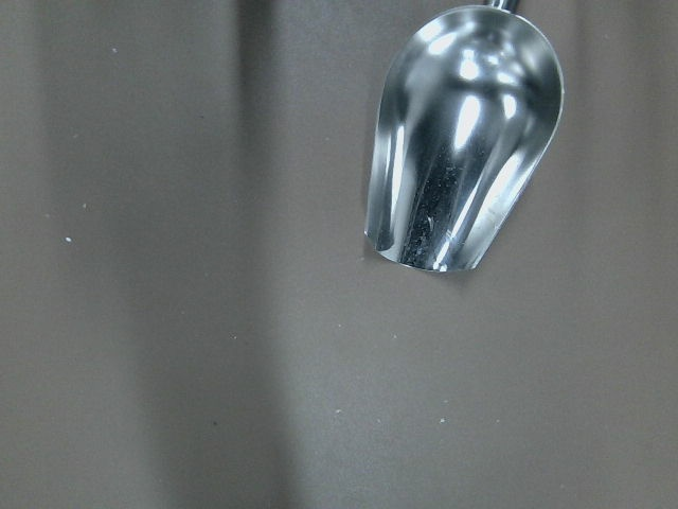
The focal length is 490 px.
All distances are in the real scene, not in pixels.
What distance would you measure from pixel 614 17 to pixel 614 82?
39 millimetres

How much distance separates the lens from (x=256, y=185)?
1.000ft

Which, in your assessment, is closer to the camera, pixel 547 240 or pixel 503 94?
pixel 503 94

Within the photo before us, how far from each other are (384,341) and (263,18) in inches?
8.40

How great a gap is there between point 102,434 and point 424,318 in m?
0.221

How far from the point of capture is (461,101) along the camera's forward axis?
0.278m

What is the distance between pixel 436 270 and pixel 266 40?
174 mm

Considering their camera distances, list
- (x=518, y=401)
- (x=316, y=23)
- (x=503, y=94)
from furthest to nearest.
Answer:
(x=518, y=401)
(x=316, y=23)
(x=503, y=94)

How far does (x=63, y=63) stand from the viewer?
29.6 centimetres

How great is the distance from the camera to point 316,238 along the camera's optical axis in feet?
1.013

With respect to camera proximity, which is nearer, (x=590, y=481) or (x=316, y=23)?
(x=316, y=23)

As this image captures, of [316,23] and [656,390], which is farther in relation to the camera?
[656,390]

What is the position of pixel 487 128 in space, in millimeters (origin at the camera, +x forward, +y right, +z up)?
(279, 84, 71)

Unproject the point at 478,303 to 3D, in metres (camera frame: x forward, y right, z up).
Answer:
(0.314, 0.088, -0.033)

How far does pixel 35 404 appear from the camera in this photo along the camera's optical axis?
314mm

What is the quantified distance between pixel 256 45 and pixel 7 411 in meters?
0.281

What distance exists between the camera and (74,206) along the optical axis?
0.304m

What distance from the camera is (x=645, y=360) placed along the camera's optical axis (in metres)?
0.319

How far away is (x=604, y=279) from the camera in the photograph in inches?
12.36

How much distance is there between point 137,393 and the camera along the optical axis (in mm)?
315

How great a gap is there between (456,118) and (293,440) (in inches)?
8.84

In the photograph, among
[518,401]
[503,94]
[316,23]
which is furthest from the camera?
[518,401]

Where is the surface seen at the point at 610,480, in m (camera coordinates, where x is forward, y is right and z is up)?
(0.326, 0.181, -0.152)
